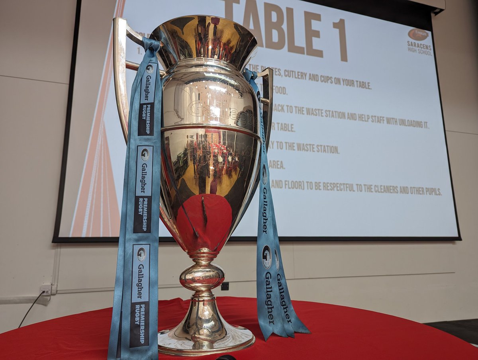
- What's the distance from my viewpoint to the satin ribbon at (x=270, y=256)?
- 36.9 in
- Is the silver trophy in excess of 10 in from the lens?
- yes
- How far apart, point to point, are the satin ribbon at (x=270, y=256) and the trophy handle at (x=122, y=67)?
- 19.8 in
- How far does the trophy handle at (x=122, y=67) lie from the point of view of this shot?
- 33.1 in
